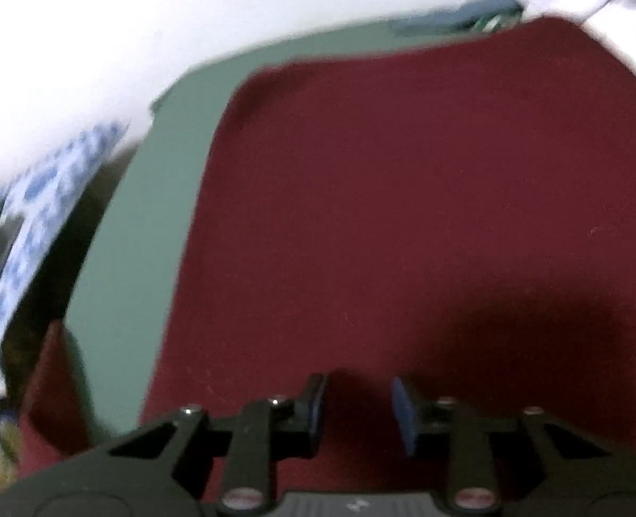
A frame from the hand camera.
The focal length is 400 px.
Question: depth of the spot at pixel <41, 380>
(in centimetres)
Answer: 19.2 cm

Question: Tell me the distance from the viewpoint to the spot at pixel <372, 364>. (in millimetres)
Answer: 177 mm

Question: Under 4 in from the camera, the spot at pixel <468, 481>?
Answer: Yep

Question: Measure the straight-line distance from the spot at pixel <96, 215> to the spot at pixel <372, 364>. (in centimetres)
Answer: 67.5 cm

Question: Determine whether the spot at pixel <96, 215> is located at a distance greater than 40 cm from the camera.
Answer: Yep

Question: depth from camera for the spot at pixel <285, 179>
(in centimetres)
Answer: 29.0 cm

